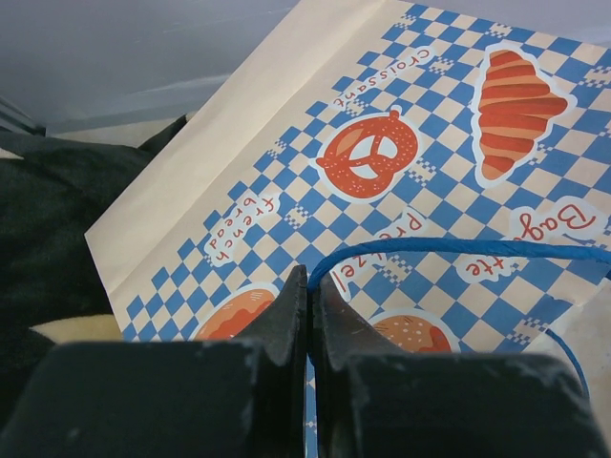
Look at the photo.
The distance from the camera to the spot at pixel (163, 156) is 11.5 in.
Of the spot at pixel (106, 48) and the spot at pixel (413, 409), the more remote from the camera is the spot at pixel (106, 48).
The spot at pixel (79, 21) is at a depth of 14.2 in.
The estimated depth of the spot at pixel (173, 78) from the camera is 17.7 in.
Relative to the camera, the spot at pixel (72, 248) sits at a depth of 11.2 in.
